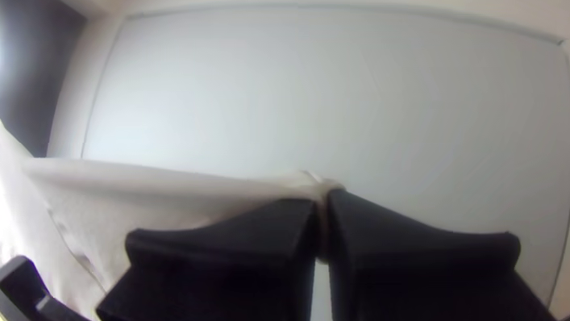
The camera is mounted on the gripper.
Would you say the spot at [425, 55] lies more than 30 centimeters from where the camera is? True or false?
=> true
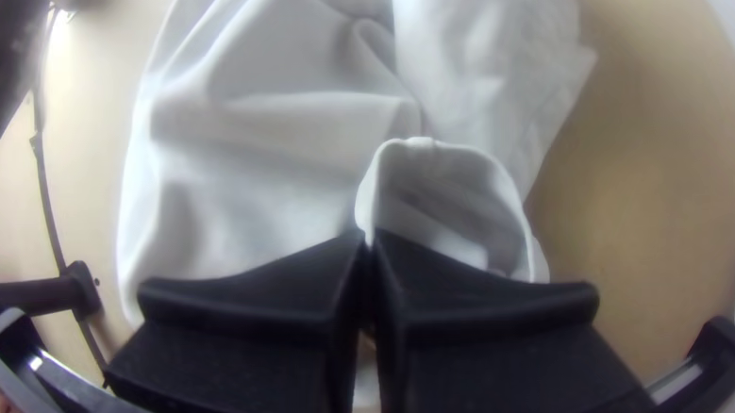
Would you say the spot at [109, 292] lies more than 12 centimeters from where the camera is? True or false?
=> true
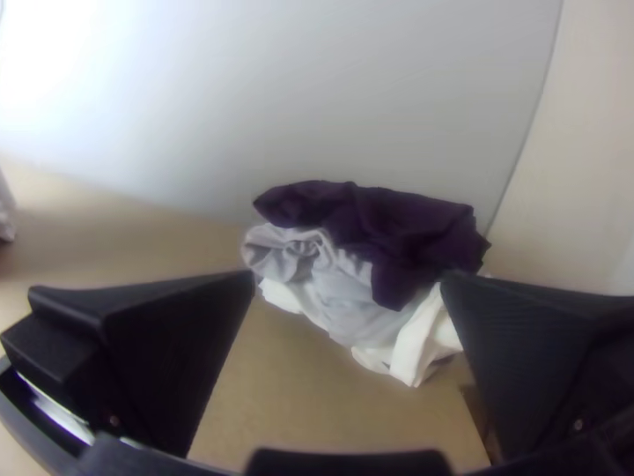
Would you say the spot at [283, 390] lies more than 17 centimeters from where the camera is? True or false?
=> true
